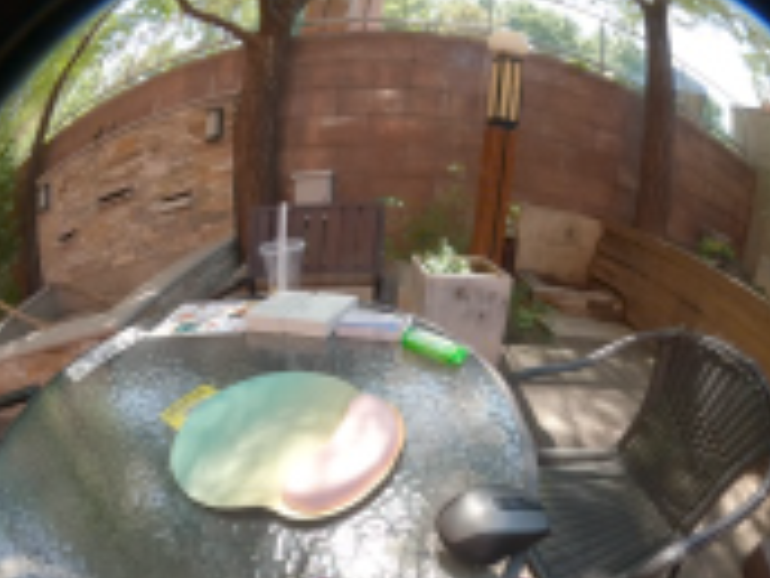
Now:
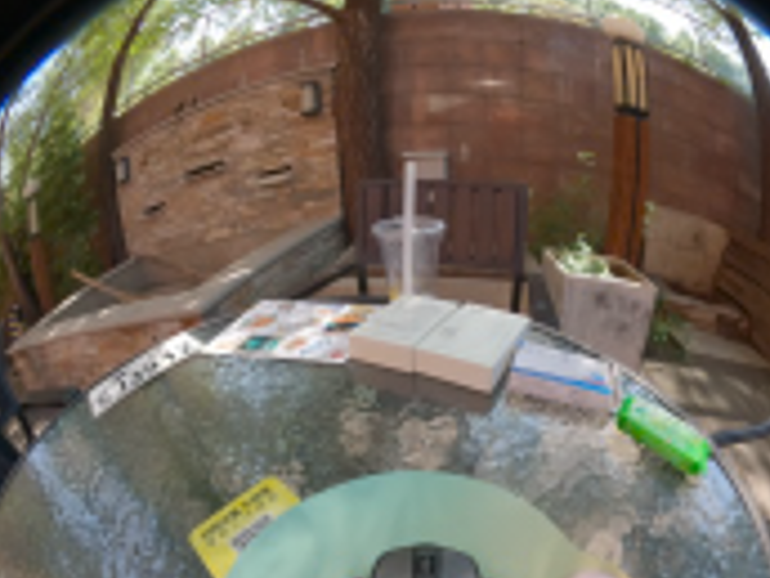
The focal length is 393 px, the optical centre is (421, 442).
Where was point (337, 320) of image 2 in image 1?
[237, 310]
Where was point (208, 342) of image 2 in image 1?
[151, 331]
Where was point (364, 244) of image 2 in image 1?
[254, 261]
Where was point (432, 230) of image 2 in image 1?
[296, 248]
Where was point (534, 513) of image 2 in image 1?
[341, 382]
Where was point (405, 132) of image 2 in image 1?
[296, 153]
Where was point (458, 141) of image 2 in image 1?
[344, 160]
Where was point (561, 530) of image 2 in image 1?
[354, 387]
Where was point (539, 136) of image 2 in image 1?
[419, 151]
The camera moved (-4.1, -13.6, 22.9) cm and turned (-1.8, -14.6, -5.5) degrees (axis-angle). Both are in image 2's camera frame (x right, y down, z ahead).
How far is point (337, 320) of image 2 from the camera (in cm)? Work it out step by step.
Match in image 1: (237, 310)
Lens distortion: too large to triangulate
Depth by eye: about 47.6 cm
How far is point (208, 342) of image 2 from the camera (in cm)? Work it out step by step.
Match in image 1: (151, 331)
Lens distortion: too large to triangulate
Depth by eye: about 45.6 cm
